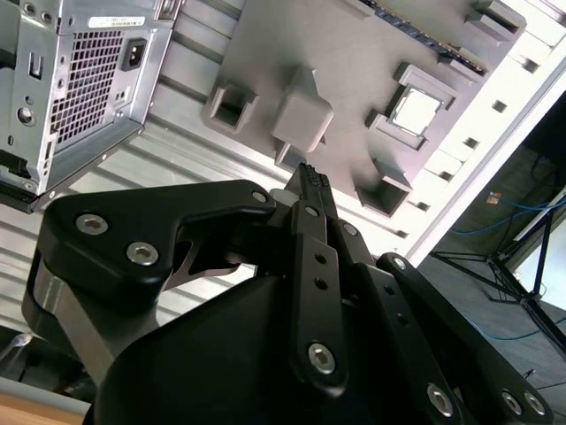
**Depth check: which is nearer the camera, the surface at [493, 231] or the surface at [232, 142]? Tell me briefly.**
The surface at [232, 142], it seems.

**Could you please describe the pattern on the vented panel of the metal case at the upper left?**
It has a grid of many small holes.

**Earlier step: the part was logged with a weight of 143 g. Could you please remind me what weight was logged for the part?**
143 g

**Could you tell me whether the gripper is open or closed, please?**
The gripper looks closed, with its black fingers together at the tip.

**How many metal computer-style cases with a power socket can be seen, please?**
There is one, at the upper left.

